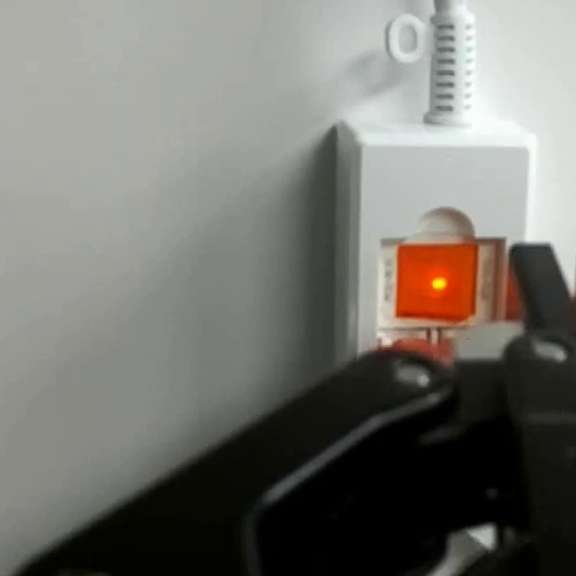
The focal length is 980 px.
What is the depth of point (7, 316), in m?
0.272
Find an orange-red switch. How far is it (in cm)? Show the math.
Pixel: (435, 265)
Edges: (396, 282), (476, 282)
Size in the image = 476 - 396 = 80 px
Real size ~ 2.0 cm
Distance = focal length * real size / size in the image = 980 * 2.0 / 80 = 24.5 cm
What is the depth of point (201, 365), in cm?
28.4
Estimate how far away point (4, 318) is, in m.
0.272
